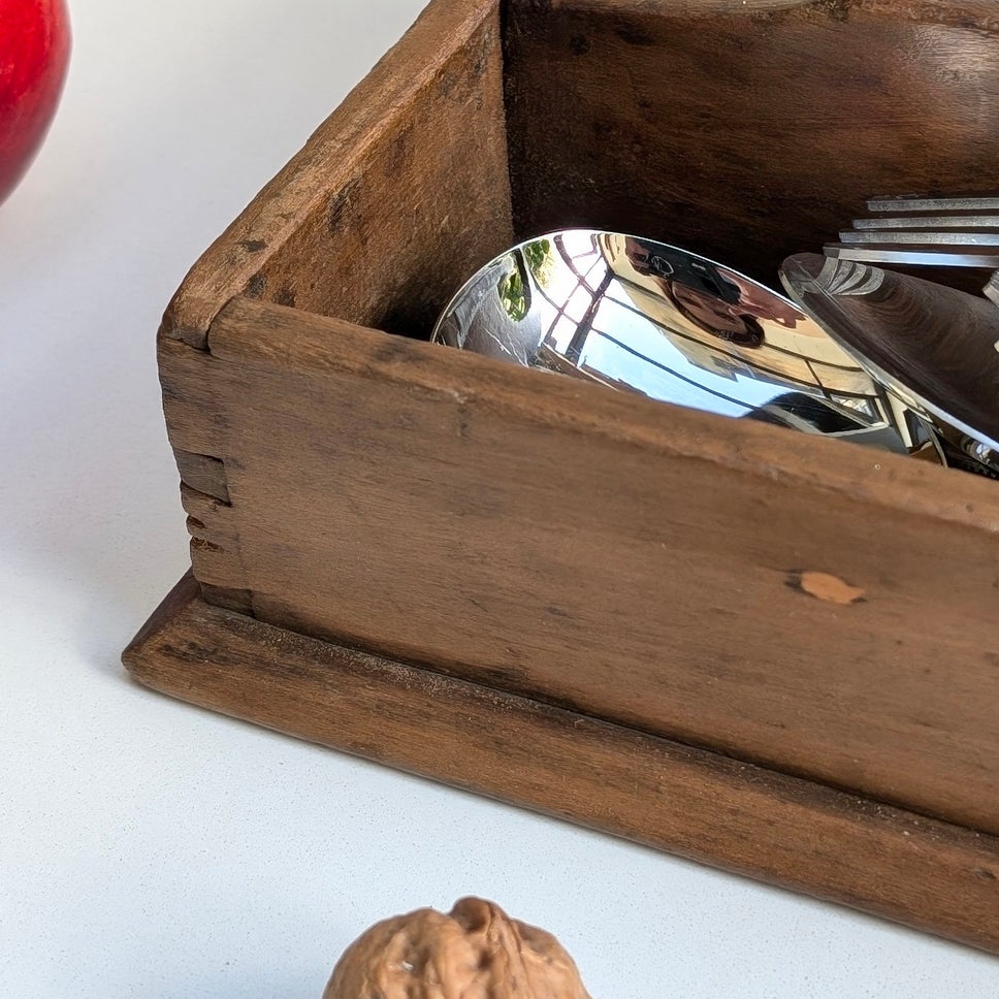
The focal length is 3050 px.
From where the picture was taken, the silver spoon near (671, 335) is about 18 inches away.
